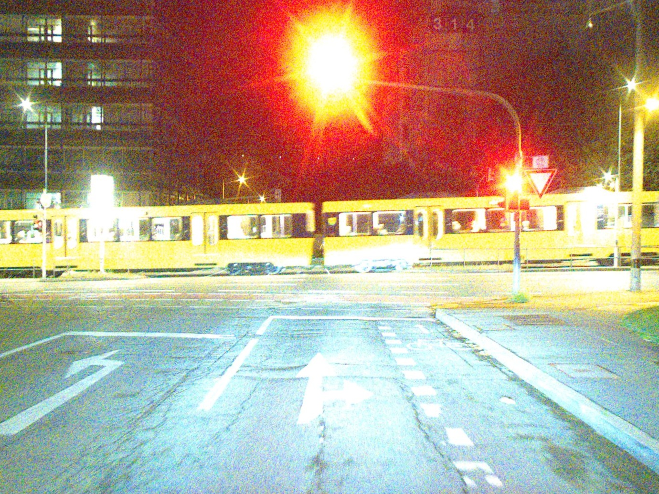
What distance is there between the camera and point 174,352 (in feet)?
34.5

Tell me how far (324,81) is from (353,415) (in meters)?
14.3

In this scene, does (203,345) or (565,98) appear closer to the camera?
(203,345)

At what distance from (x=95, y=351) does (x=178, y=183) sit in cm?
7034

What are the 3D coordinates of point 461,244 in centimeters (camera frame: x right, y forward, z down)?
(645, 3745, -14)

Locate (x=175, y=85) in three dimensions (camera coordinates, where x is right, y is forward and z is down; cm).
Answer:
(-1580, 7945, -1576)

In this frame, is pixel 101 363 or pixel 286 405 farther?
pixel 101 363

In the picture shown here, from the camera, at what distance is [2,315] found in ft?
51.9

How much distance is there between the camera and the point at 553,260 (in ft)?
122

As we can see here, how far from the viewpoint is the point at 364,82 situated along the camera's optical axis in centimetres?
2031

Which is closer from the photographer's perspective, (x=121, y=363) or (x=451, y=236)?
(x=121, y=363)

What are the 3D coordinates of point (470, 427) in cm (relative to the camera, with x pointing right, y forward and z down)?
(118, 642, 144)

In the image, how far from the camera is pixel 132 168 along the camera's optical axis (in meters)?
70.8

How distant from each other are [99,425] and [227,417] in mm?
1059

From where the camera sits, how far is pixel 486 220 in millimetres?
37395

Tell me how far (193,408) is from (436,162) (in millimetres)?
60470

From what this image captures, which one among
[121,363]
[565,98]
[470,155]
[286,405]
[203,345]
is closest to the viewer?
[286,405]

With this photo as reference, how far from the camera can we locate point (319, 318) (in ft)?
50.9

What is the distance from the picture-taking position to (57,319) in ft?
49.1

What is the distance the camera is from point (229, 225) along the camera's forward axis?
135 ft

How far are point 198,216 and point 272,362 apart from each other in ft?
96.7

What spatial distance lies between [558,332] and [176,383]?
6.15 m

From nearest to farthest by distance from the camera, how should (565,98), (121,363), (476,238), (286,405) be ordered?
(286,405)
(121,363)
(476,238)
(565,98)
